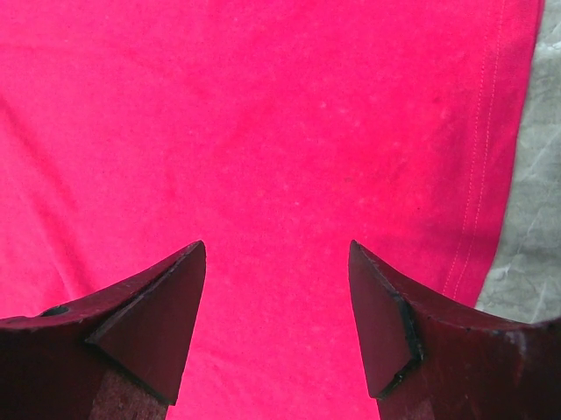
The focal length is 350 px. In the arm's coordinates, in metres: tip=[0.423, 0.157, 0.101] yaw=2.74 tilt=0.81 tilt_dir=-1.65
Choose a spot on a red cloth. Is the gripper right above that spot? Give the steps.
Red cloth: pixel (275, 131)
Spot straight below the gripper: (322, 221)
Gap right in the picture ≈ -0.032 m
Gap up in the picture ≈ 0.060 m
Picture right, in the arm's axes = (cos(yaw), sin(yaw)) = (cos(2.74), sin(2.74)) = (-0.920, 0.391)
Picture up, in the arm's axes = (-sin(yaw), cos(yaw)) = (-0.391, -0.920)
Move = gap right × picture right + gap up × picture up = -0.032 × (-0.920, 0.391) + 0.060 × (-0.391, -0.920) = (0.006, -0.068) m
New position = tip + move = (0.423, 0.157) + (0.006, -0.068) = (0.429, 0.089) m
Length of the move = √(0.006² + (-0.068)²) = 0.068 m
Lined up (within 0.02 m)? 0.068 ≥ 0.02, so no
